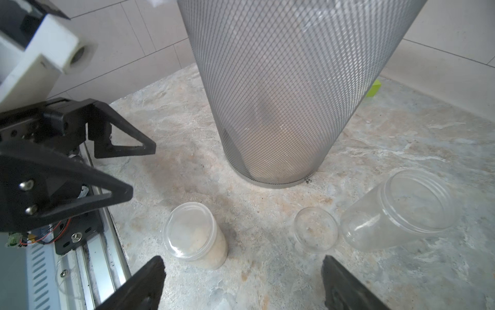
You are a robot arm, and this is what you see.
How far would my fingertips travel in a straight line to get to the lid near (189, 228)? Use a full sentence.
The distance separating the lid near (189, 228) from the fingertips is 10.4 cm.
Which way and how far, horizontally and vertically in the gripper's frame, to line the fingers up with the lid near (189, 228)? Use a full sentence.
The alignment correction needed for the lid near (189, 228) in the gripper frame is 5.4 cm to the left and 5.0 cm down.
